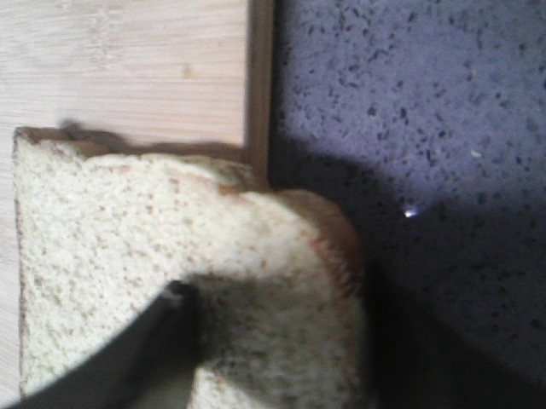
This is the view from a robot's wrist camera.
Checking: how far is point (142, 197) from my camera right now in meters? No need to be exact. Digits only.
0.13
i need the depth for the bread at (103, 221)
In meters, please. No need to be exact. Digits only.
0.14
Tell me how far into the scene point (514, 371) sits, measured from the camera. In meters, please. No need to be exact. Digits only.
0.12
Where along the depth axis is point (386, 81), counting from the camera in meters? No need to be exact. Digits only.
0.13
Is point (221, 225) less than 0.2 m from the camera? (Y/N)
Y
